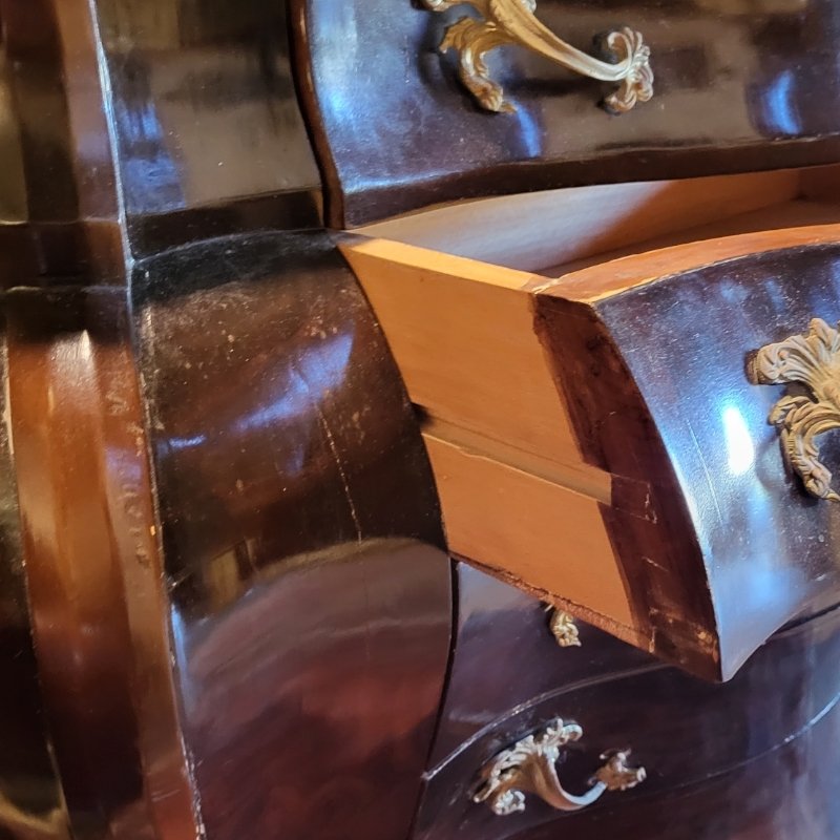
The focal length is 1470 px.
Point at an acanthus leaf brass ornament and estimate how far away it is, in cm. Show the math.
Pixel: (544, 773)
Opposite edges: (481, 779), (643, 769)
Size in pixels = sqrt((643 - 481)**2 + (779 - 769)**2) = 162 px
True size ~ 10.5 cm
Depth = focal length * true size / size in pixels = 1470 * 10.5 / 162 = 95.3 cm
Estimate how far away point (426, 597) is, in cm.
82.5
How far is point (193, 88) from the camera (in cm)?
75.2
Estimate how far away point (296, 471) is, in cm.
75.2
